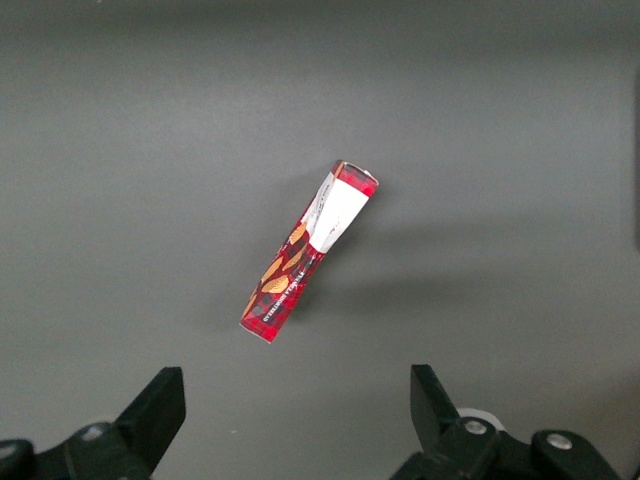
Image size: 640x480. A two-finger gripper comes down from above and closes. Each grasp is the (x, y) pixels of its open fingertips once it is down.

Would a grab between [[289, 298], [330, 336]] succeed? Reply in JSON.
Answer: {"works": false, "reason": "finger_hits_object"}

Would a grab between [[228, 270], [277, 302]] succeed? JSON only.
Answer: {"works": false, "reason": "finger_hits_object"}

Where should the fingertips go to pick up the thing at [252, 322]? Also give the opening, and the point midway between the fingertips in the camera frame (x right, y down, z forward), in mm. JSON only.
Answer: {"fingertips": [[282, 235], [336, 271]], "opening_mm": 72, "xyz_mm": [-15, 9, 426]}

